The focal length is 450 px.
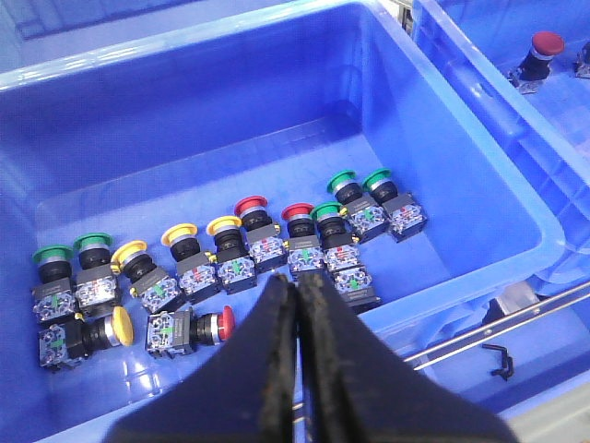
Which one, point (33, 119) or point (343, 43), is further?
point (343, 43)

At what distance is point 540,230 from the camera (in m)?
0.32

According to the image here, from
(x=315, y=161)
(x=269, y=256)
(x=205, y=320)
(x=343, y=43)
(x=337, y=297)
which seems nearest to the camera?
(x=337, y=297)

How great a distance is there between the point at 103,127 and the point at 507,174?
384 millimetres

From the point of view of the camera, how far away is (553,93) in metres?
0.61

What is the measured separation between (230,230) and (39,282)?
0.20m

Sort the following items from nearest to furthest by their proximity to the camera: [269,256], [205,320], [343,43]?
[205,320] → [269,256] → [343,43]

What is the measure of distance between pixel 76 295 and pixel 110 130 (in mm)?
170

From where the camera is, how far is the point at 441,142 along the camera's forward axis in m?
0.40

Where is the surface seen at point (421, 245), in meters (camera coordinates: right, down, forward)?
(0.134, 0.047, 0.482)

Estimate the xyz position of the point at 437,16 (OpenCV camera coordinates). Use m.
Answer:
(0.139, -0.181, 0.446)

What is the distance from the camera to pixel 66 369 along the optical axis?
41.5 cm

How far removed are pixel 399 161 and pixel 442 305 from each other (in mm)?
233

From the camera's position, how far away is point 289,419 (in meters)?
0.08

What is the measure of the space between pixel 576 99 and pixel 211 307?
538 mm

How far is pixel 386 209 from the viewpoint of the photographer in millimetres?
476

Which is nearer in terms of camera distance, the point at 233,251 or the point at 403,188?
the point at 233,251

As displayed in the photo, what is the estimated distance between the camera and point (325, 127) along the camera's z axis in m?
0.58

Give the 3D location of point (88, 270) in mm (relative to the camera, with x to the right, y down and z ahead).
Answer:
(-202, 68, 443)

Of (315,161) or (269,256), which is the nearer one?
(269,256)

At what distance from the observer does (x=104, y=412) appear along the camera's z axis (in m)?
0.40

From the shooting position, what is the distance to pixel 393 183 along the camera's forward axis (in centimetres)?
49.7

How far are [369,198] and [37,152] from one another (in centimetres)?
34.6
